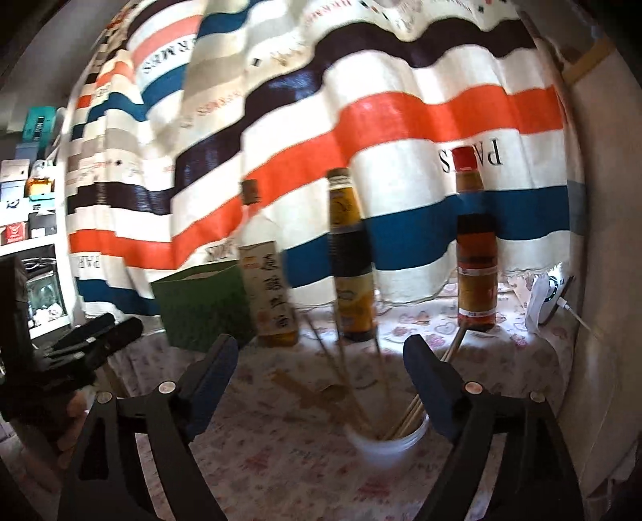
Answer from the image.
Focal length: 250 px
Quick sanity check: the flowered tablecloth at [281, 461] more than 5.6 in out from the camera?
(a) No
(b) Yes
b
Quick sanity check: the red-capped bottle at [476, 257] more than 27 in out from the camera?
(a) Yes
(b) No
b
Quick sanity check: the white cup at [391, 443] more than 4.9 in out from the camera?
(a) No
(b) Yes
b
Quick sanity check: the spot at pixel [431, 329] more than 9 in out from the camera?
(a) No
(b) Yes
b
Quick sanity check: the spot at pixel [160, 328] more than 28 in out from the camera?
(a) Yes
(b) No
b
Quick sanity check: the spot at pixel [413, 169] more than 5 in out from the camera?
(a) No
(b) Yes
b
